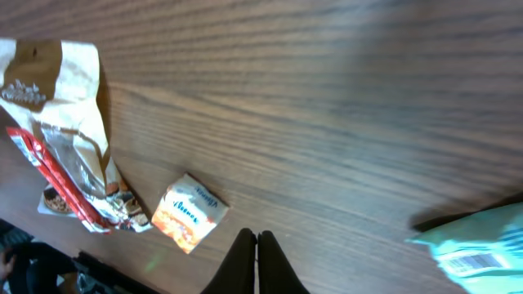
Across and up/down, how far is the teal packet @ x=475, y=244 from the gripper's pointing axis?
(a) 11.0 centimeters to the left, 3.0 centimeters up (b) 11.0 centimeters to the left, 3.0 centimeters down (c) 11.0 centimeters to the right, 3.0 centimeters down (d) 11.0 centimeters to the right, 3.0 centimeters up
c
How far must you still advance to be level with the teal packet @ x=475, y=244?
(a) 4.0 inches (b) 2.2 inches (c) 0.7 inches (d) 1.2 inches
d
